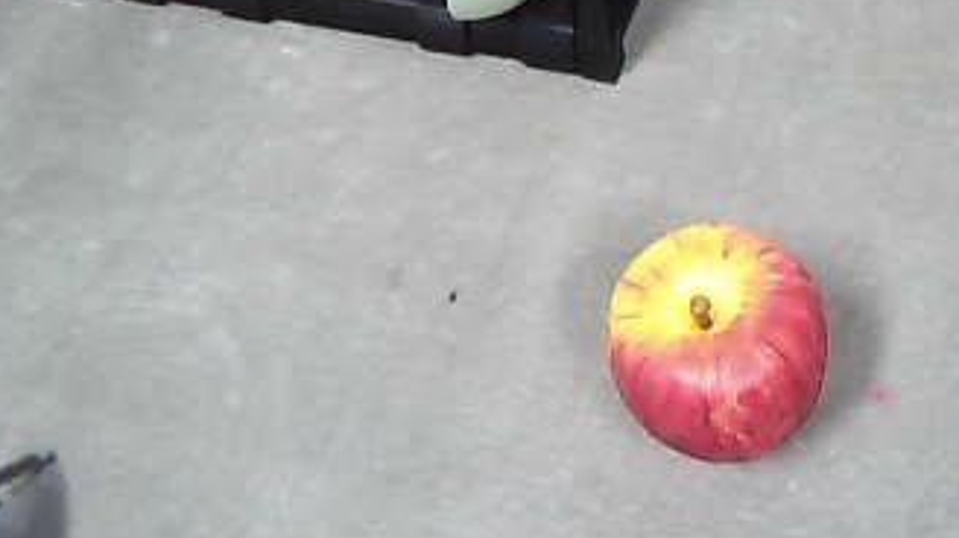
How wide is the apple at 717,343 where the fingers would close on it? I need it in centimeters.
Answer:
Just about 6.8 cm.
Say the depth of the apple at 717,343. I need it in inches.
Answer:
Depth: 15.6 in.
